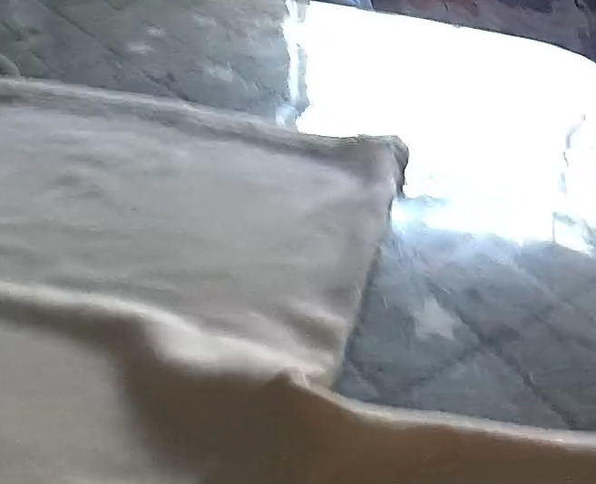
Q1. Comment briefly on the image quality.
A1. Blurry, with strong overexposed glare

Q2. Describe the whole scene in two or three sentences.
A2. Pale beige fabric, with folds and a raised edge, lies across a grey surface patterned with diagonal lines and a pale star shape. A very bright white patch of glare covers part of the surface at the upper right.

Q3. Camera distance of point (173, 421)? Tell me briefly.
A3. The photo places point (173, 421) at a depth of 18.9cm.

Q4. Which is closer to where the photo was taken from, the point located at (523, 304) or point (260, 391)? Use a full sentence.
A4. In the comparison between the point located at (523, 304) and point (260, 391), the closer to the camera is point (260, 391).

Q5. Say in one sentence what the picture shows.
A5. The picture shows a close view of light beige cloth spread over a grey patterned surface.

Q6. Depth to point (453, 474), please. Tell me briefly.
A6. The camera's distance to point (453, 474) comes out to 18.8cm.

Q7. How much farther from the camera is point (30, 243) than point (128, 459)? Use a full sentence.
A7. From the camera, point (30, 243) is more distant than point (128, 459) by 7.7cm.

